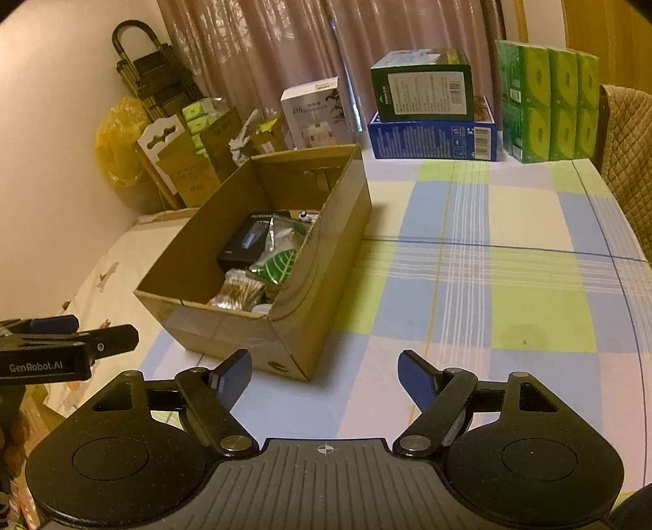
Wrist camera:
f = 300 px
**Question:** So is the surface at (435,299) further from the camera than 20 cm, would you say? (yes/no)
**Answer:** Yes

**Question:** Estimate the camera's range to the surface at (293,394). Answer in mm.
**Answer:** 336 mm

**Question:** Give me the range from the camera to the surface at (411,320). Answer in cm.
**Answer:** 36.5 cm

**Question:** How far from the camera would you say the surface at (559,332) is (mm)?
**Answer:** 287 mm

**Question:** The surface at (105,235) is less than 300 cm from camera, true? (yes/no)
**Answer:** Yes

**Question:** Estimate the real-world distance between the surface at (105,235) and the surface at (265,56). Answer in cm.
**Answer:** 136.2 cm

